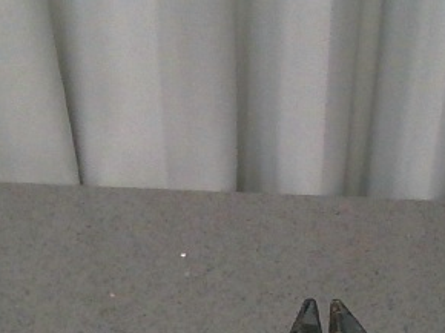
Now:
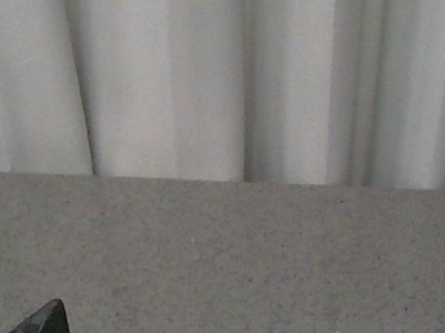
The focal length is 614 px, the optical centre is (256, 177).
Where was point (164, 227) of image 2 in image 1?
[154, 241]
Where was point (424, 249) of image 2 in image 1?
[423, 264]
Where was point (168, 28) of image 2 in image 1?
[157, 33]
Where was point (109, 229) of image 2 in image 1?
[96, 243]
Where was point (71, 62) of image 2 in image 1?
[56, 68]
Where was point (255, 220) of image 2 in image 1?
[248, 233]
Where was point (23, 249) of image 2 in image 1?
[5, 265]
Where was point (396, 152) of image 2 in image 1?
[394, 161]
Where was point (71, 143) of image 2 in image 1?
[56, 152]
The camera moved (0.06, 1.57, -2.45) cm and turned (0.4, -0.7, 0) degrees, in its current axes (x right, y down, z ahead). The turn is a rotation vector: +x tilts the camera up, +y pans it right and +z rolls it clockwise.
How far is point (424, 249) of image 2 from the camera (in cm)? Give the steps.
Same point in image 1: (423, 264)
Lens distortion: small
With the camera's turn undone = (423, 264) rotated by (-0.4, 0.7, 0) degrees = (431, 269)
Disparity in y = 269 - 249 = 20 px
Pixels from centre = 269 - 177 = 92 px
Depth = (focal length × move down - pixels from centre × move ahead) / disparity = (614 × 1.57 - 92 × (-2.45)) / 20 = (963.98 - (-225.4)) / 20 = 1189.38 / 20 = 59.5 cm
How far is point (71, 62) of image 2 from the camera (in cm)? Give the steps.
Same point in image 1: (56, 68)
Lens distortion: small
With the camera's turn undone = (56, 68) rotated by (-0.4, 0.7, 0) degrees = (65, 73)
Disparity in y = 73 - 62 = 11 px
Pixels from centre = 73 - 177 = -104 px
Depth = (focal length × move down - pixels from centre × move ahead) / disparity = (614 × 1.57 - (-104) × (-2.45)) / 11 = (963.98 - 254.8) / 11 = 709.18 / 11 = 64.5 cm
